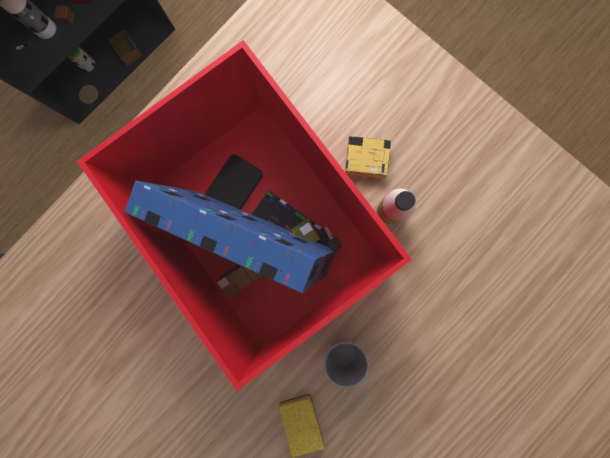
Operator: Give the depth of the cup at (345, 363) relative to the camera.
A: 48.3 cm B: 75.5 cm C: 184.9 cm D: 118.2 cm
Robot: B: 75.5 cm
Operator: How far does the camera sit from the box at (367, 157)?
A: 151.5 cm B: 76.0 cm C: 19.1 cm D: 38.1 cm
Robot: B: 76.0 cm
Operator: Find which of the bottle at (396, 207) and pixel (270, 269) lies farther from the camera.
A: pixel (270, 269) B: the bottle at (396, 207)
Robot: B: the bottle at (396, 207)
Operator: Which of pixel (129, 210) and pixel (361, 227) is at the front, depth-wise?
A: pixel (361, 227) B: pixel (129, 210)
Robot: B: pixel (129, 210)
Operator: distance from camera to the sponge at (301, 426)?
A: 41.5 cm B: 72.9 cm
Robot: B: 72.9 cm
